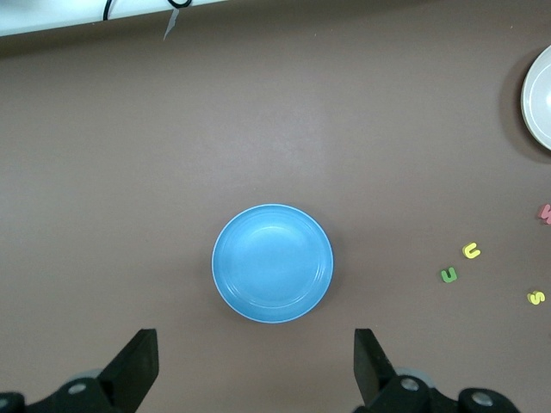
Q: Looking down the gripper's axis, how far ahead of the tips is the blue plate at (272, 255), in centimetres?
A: Approx. 39.6 centimetres.
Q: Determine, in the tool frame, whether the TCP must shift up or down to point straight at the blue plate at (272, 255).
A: Down.
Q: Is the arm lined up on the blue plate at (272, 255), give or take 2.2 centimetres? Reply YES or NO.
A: NO.
